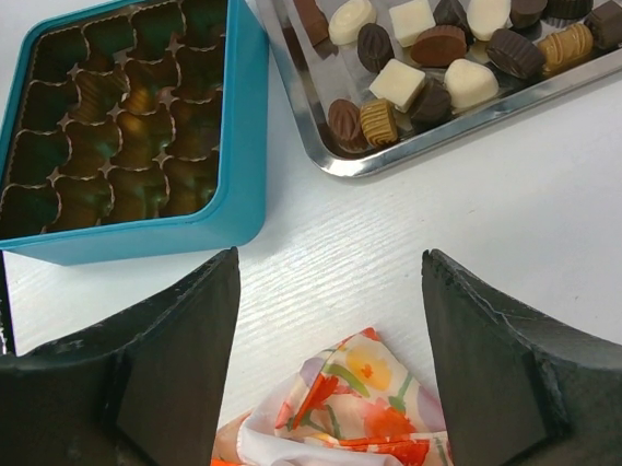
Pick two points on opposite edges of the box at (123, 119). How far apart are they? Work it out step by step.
Physical size ≈ 19.7 cm
Opposite edges: (2, 119), (267, 119)
Size in pixels = 267 − 2 = 265 px
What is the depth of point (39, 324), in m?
0.346
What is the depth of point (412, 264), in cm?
28.4
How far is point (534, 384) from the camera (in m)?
0.066
